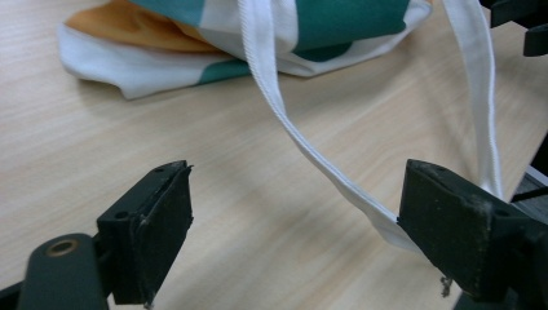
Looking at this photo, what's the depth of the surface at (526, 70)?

0.340 meters

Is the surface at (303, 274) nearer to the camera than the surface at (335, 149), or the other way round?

the surface at (303, 274)

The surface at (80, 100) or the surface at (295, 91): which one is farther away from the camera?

the surface at (295, 91)

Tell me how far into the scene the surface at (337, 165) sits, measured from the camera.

0.183 meters

